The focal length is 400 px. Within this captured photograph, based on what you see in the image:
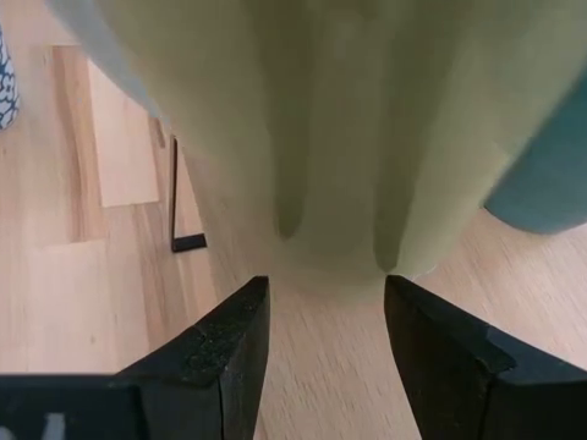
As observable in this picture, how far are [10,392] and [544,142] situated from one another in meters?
0.179

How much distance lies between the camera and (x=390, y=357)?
146 mm

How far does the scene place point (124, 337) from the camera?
256 millimetres

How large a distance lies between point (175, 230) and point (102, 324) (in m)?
0.083

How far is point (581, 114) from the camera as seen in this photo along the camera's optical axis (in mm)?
140

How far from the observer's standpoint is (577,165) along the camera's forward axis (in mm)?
153

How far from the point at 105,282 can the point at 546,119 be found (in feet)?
0.876

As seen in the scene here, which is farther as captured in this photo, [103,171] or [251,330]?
[103,171]

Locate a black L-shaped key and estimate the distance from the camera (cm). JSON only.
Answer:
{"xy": [188, 243], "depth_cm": 29.7}

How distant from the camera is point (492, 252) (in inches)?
7.22

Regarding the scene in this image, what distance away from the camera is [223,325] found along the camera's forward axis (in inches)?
2.93

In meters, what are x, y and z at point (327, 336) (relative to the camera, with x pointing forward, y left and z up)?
(0.143, -0.012, -0.042)

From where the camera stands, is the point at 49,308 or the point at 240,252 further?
the point at 49,308

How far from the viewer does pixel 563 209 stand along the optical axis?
172 millimetres

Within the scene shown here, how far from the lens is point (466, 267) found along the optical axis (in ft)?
0.580

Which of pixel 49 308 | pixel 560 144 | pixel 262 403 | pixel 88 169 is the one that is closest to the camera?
pixel 262 403

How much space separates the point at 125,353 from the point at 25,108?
21.8 cm

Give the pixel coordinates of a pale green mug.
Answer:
[371,111]

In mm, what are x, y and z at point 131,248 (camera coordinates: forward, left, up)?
(286, 117, -21)
